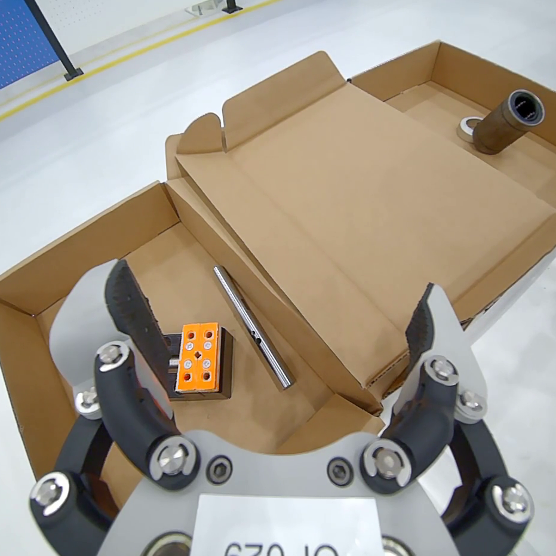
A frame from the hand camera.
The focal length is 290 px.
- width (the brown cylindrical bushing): 4.9 cm.
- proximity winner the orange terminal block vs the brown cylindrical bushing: The orange terminal block.
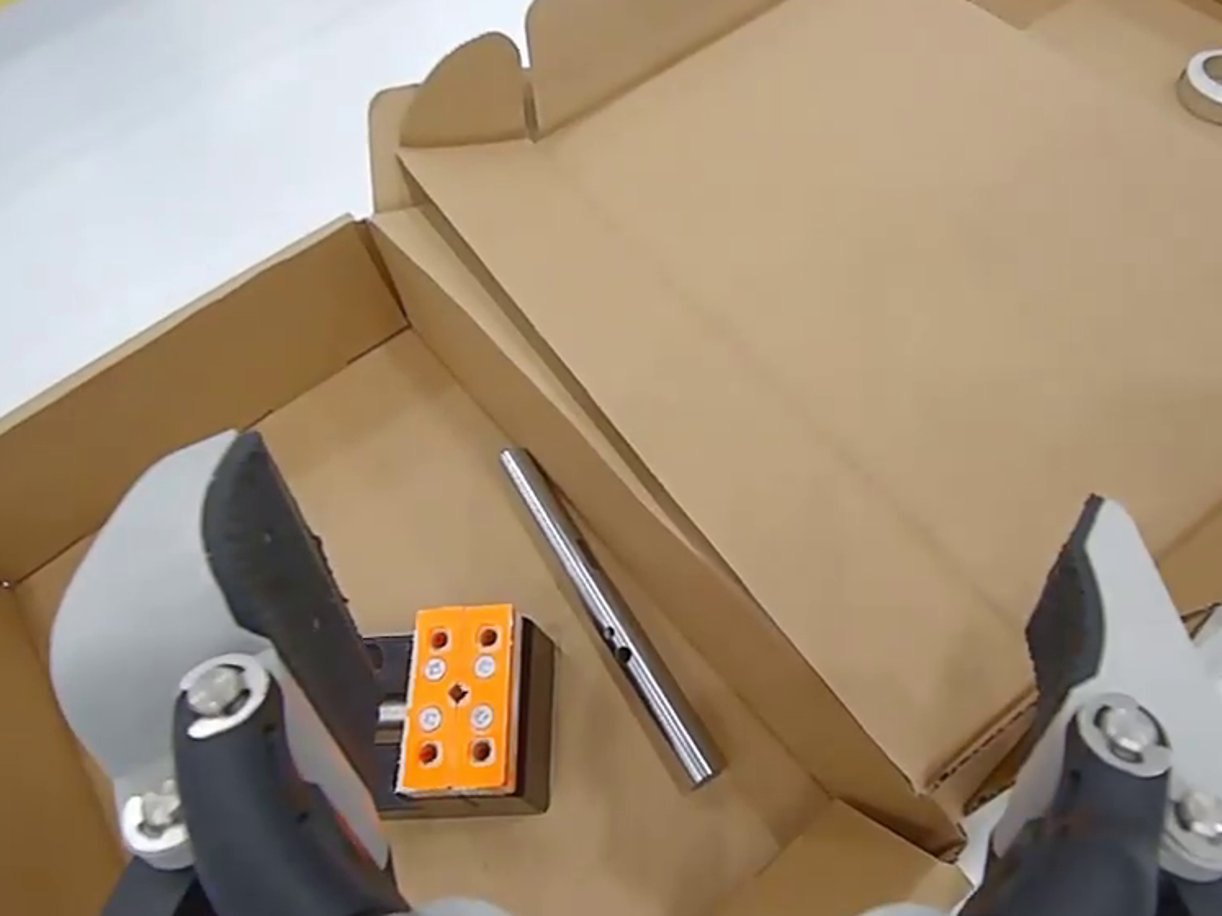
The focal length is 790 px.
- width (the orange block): 3.5 cm.
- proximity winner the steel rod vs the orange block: The orange block.
